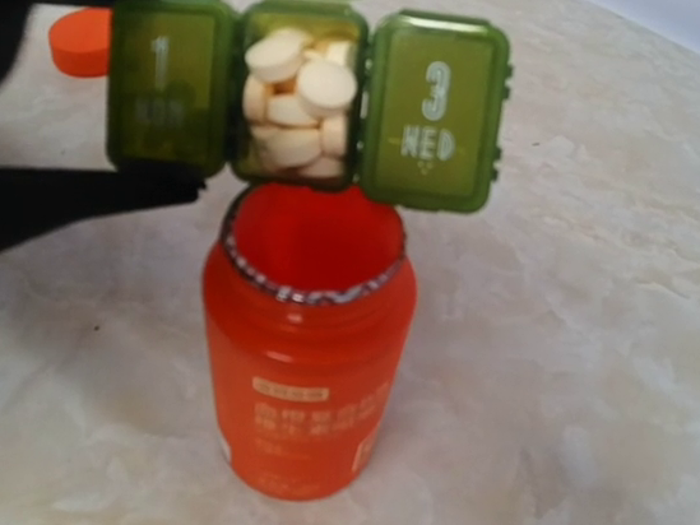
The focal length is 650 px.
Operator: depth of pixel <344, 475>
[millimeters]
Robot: roughly 199 mm
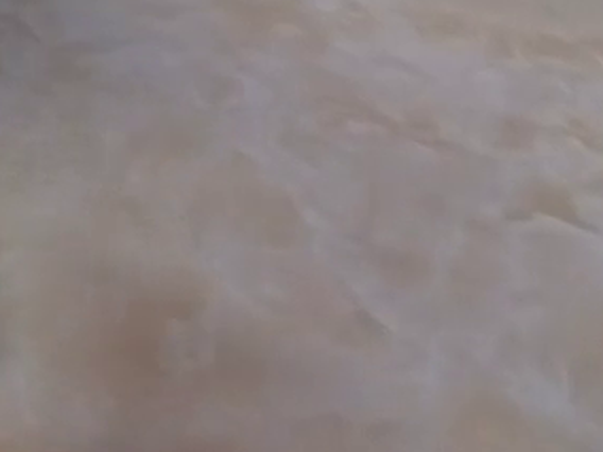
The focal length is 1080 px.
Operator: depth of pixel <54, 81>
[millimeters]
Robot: roughly 302 mm
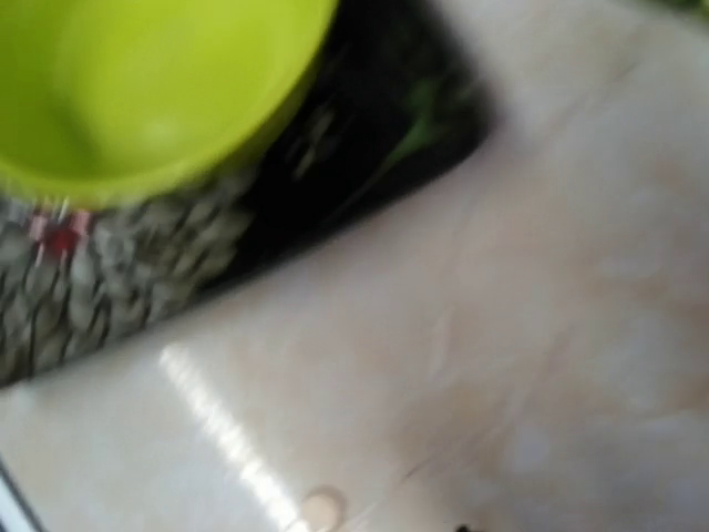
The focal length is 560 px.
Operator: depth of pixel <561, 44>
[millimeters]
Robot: roughly 175 mm
